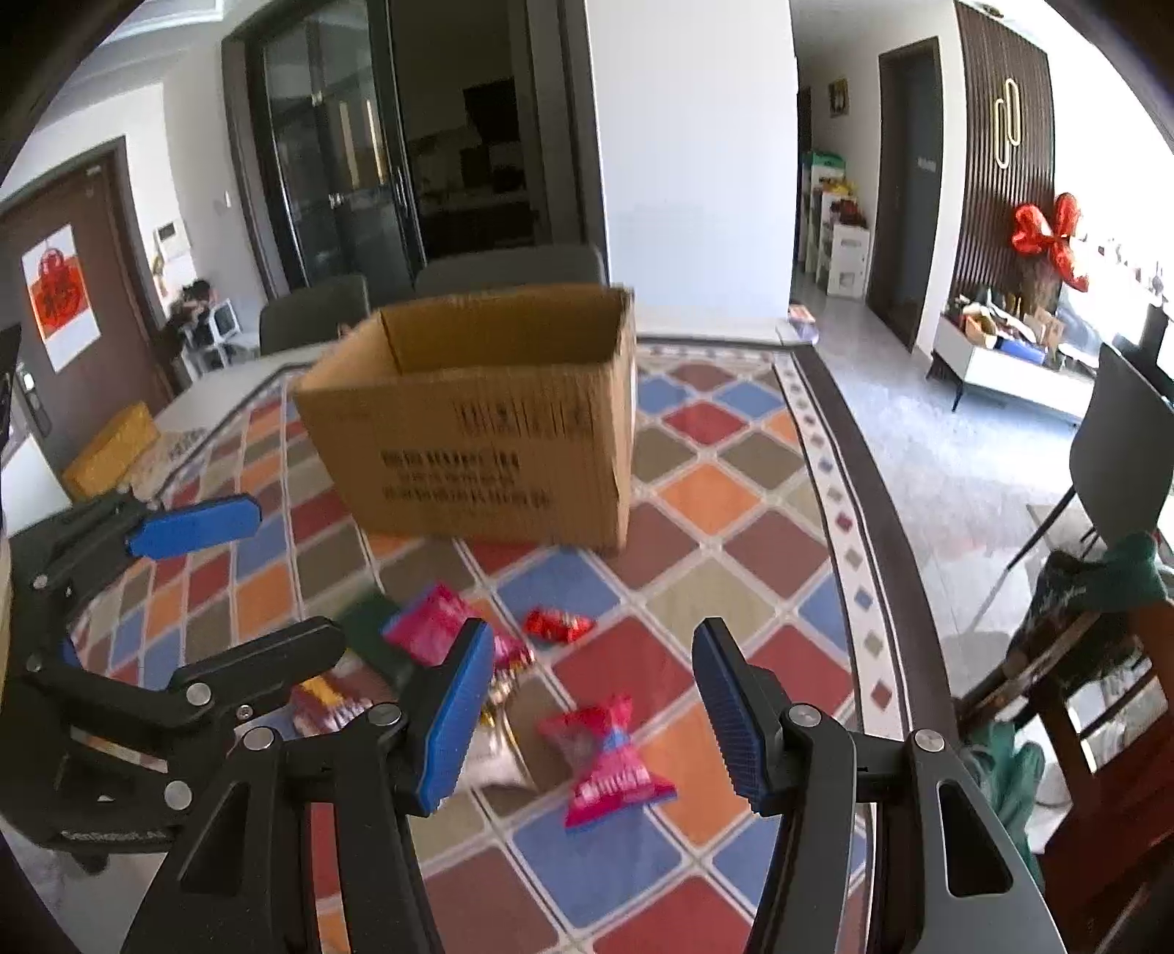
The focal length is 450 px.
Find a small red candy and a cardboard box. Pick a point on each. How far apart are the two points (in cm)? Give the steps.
Small red candy: pixel (548, 624), depth ≈ 27.4 cm
Cardboard box: pixel (467, 415), depth ≈ 25.5 cm
Offset across the image ≈ 13.4 cm
Depth offset = 27.4 - 25.5 = 1.9 cm
Total distance = √(offset across the image² + depth offset²) = √(13.4² + 1.9²) = 13.5 cm
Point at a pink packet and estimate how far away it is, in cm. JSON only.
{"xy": [613, 780], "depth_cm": 18.9}
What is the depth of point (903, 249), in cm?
218.9
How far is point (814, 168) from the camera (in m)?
2.62
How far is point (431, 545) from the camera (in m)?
0.35
